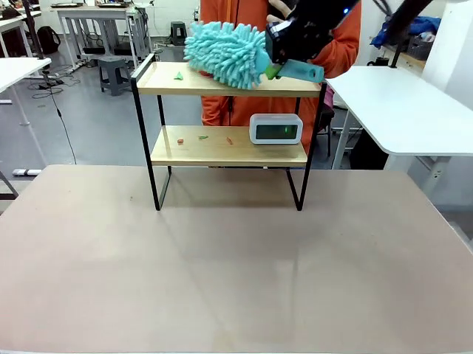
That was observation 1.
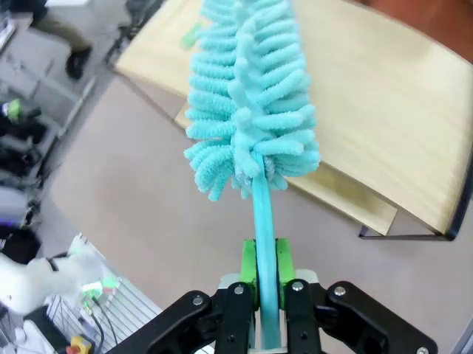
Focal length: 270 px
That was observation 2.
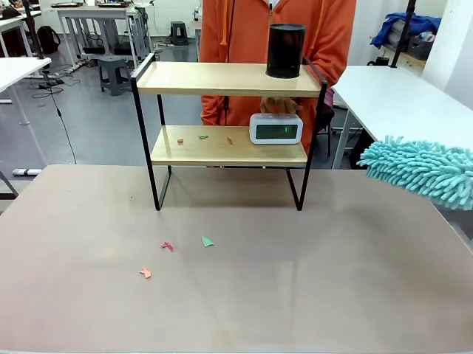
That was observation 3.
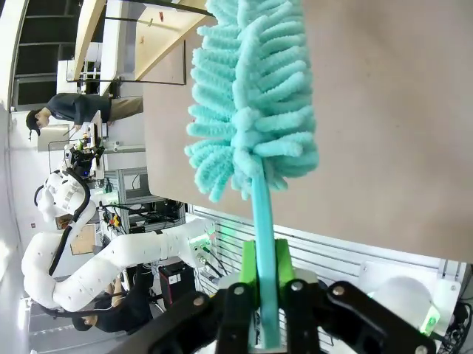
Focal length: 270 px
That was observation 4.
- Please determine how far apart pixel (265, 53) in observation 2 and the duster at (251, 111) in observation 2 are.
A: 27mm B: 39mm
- B
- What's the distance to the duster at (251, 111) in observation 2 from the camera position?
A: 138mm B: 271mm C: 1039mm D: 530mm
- A
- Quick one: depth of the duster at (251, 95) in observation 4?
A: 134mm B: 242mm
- A
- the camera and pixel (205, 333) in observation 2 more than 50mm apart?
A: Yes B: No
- A
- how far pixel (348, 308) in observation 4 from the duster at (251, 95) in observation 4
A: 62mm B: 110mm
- B
